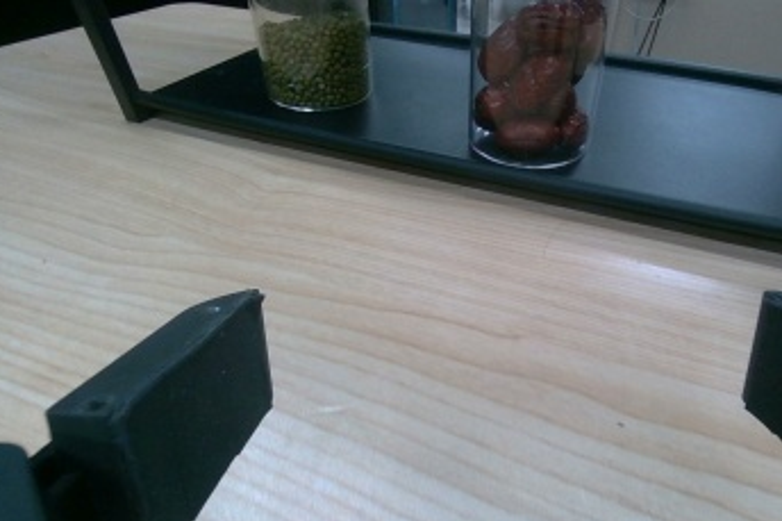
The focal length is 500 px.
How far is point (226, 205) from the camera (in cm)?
22.5
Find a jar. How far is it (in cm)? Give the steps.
Location: (310, 30)
Opposite edges: (260, 55), (369, 55)
Size in the image = 369 - 260 = 109 px
True size ~ 6.1 cm
Distance from the camera = focal length * true size / size in the image = 500 * 6.1 / 109 = 28.0 cm
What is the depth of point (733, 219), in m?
0.205
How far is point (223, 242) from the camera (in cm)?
20.4
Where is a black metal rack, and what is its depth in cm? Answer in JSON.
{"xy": [714, 162], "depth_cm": 25.3}
